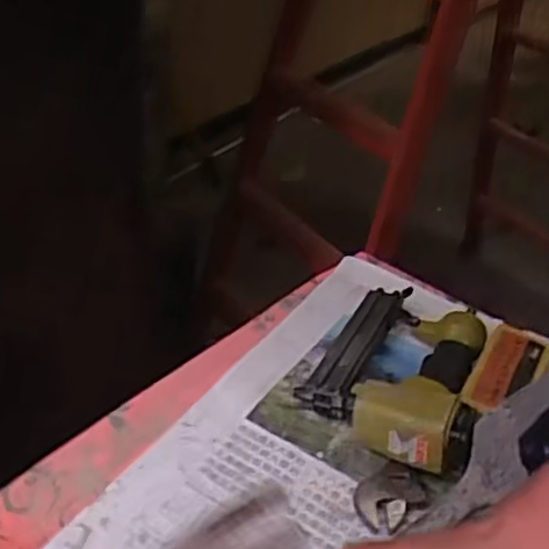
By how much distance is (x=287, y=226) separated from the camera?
68.31 inches

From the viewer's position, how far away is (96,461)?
2.313 feet

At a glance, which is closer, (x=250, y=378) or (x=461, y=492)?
(x=461, y=492)

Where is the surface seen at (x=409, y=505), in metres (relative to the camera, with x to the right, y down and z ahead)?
(0.121, 0.209, 0.699)

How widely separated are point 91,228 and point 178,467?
0.811 m

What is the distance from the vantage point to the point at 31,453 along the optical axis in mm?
1153

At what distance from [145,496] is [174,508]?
0.029 metres

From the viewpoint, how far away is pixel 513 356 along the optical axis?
812 mm

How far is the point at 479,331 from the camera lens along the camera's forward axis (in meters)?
0.836

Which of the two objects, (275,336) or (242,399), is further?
(275,336)

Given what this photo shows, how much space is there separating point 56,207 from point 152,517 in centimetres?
84.1

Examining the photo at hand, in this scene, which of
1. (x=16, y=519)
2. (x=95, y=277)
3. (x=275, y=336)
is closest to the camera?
(x=16, y=519)

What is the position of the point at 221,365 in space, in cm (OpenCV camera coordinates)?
(-6.0, 10.1, 84.3)

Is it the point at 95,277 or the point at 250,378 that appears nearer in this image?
the point at 250,378

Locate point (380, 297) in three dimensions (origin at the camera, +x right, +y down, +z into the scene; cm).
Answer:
(12.7, 2.8, 91.9)

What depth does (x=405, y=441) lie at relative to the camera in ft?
2.307

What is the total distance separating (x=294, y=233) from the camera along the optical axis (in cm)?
174.9

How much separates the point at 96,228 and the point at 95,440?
77.2cm

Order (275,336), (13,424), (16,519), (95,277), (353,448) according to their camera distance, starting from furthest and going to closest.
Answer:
(95,277), (13,424), (275,336), (353,448), (16,519)

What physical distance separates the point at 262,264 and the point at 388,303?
0.836m

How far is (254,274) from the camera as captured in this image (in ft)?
5.660

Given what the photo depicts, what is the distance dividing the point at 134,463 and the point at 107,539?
3.39 inches

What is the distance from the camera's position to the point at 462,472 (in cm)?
70.0
